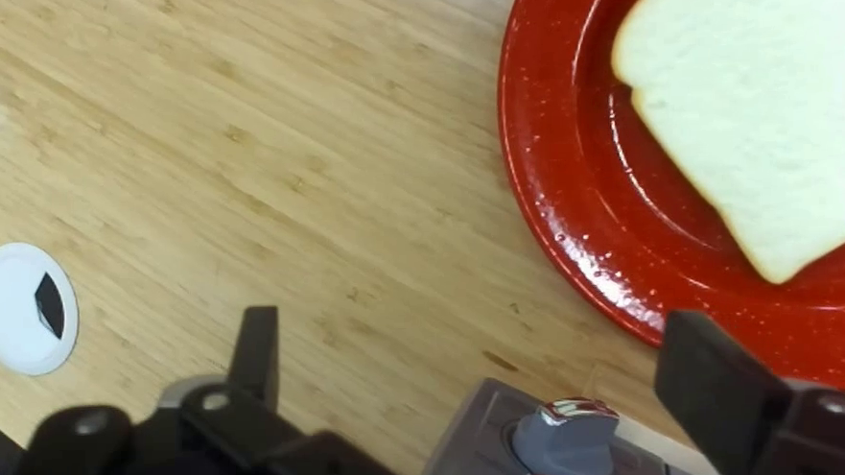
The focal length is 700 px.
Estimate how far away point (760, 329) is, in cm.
30.3
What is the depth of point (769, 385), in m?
0.127
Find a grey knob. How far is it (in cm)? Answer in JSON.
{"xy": [562, 434], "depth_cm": 23.7}
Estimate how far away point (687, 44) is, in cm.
29.4
